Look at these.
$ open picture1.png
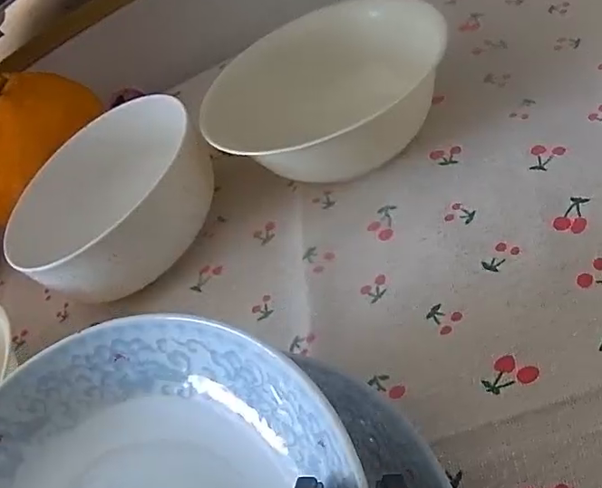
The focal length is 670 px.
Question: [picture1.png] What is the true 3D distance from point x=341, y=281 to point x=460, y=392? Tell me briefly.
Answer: It's about 7.1cm.

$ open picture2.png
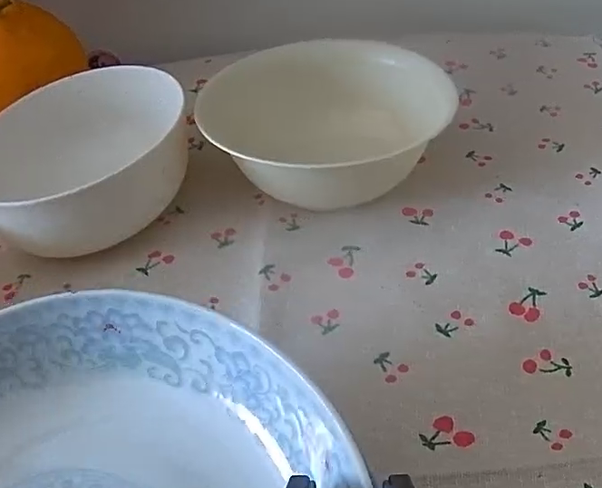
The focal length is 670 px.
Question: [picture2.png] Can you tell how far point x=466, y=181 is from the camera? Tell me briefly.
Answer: I'd estimate 29.9cm.

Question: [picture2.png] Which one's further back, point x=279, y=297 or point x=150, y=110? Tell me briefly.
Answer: Point x=150, y=110 sits farther back.

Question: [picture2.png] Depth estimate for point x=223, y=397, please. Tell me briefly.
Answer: I'd say 17.0cm.

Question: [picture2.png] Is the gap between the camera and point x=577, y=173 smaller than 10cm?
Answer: No

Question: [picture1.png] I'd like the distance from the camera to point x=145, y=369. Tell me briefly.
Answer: About 18.6cm from the camera.

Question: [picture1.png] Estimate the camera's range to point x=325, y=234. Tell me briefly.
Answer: Approximately 27.2cm.

